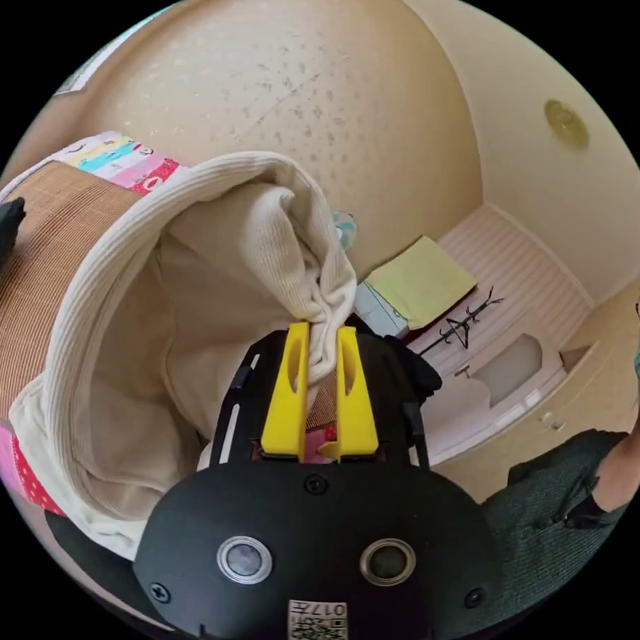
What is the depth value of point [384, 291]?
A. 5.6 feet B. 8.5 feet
B
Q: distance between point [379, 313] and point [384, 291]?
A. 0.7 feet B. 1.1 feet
B
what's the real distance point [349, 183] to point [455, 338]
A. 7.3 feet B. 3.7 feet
A
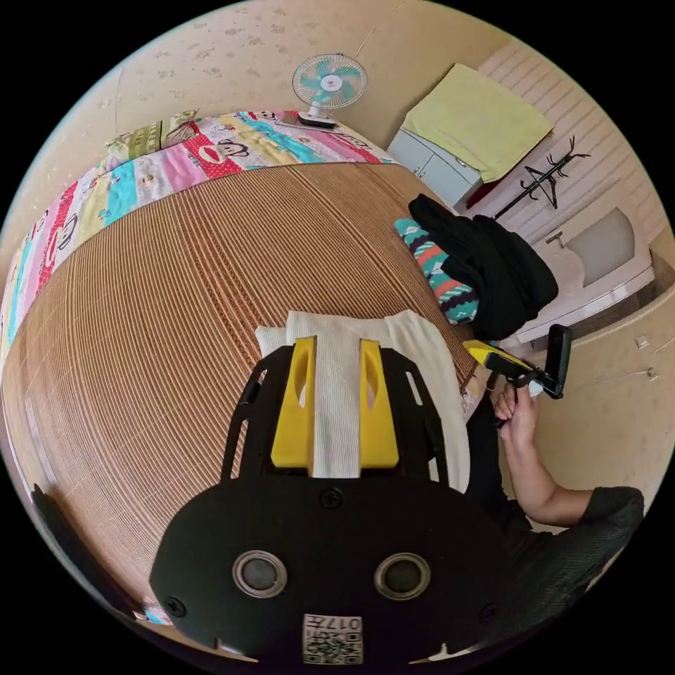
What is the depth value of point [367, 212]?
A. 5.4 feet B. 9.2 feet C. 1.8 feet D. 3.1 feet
C
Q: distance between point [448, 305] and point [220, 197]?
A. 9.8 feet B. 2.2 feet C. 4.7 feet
B
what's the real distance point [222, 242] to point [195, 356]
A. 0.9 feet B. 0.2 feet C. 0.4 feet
A
